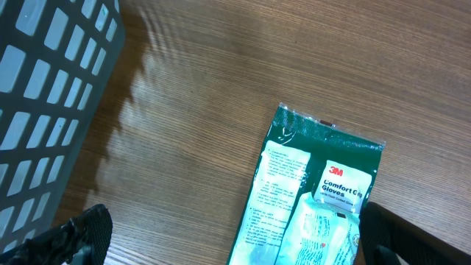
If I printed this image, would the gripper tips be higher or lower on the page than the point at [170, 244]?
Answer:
higher
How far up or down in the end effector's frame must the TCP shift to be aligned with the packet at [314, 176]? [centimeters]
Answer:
9.0 down
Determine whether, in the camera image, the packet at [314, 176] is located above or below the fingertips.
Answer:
above
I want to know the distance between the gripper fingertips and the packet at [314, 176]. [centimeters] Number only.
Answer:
19.7
